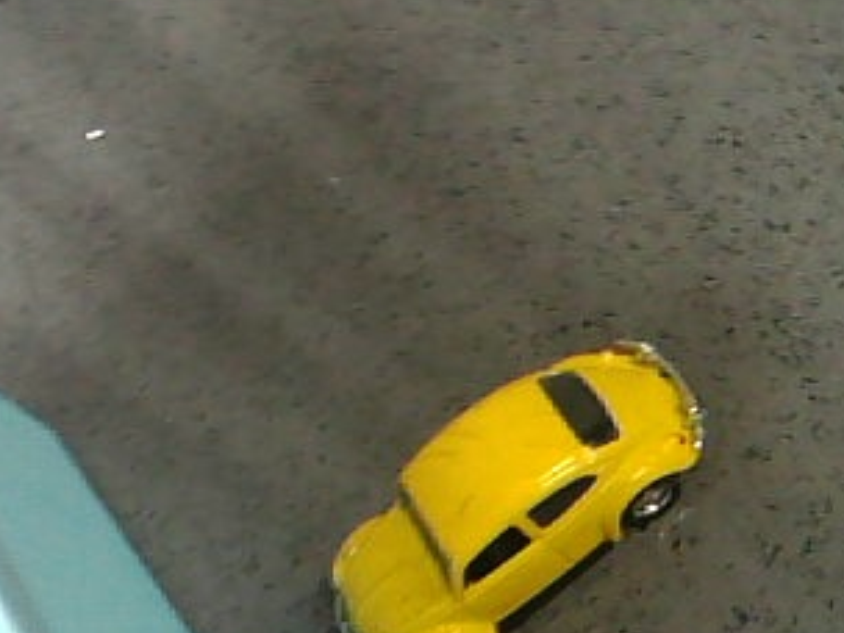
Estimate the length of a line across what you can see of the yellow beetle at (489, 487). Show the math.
Physical size: about 4.8 cm
Endpoints: (442, 430), (562, 575)
Size in pixels = sqrt((562 - 442)^2 + (575 - 430)^2) = 188 px
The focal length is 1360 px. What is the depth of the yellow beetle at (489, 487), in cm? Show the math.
Distance from the camera = focal length * physical size / size in pixels = 1360 * 4.8 / 188 = 34.7 cm
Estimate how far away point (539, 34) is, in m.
0.422
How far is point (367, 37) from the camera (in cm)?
45.9
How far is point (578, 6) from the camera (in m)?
0.418
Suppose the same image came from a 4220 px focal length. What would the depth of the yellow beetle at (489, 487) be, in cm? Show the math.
Distance from the camera = focal length * physical size / size in pixels = 4220 * 4.8 / 188 = 107.7 cm
